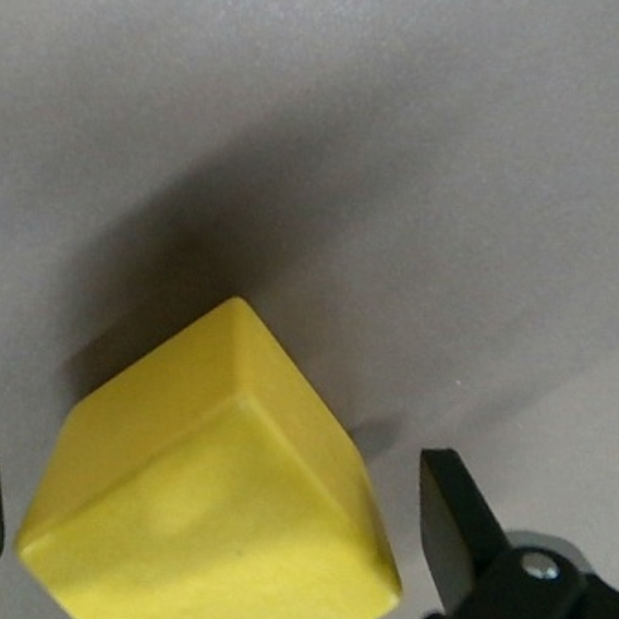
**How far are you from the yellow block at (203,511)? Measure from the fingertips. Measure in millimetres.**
That's about 47 millimeters.

